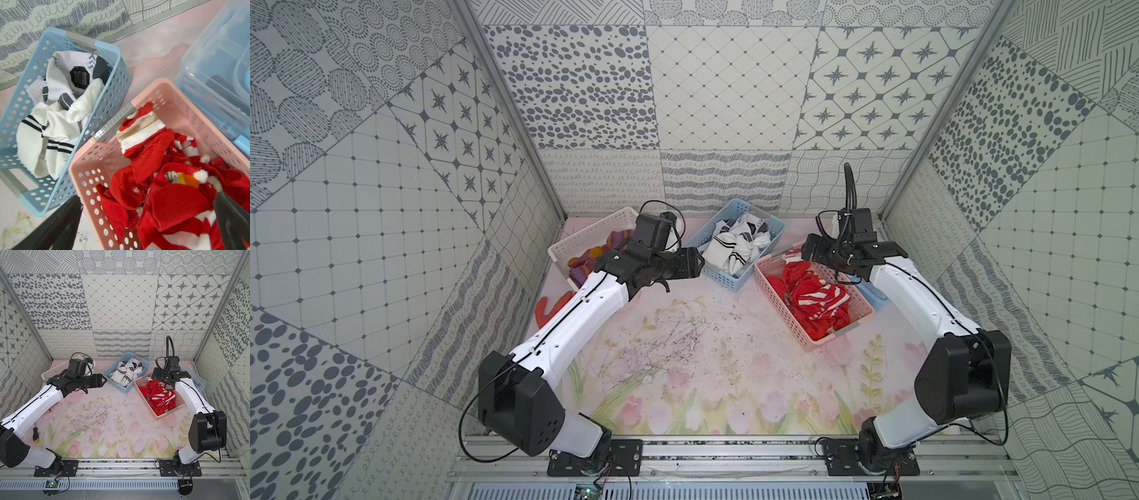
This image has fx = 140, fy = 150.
(1) Which direction, left or right, aligns the end effector with the pink basket at (95, 164)?
1: left 2: right
Solution: 1
(2) Compute the distance along the gripper's forward axis from the finger tips to the pink basket at (95, 164).
1: 0.147 metres 2: 0.256 metres 3: 0.085 metres
Solution: 1
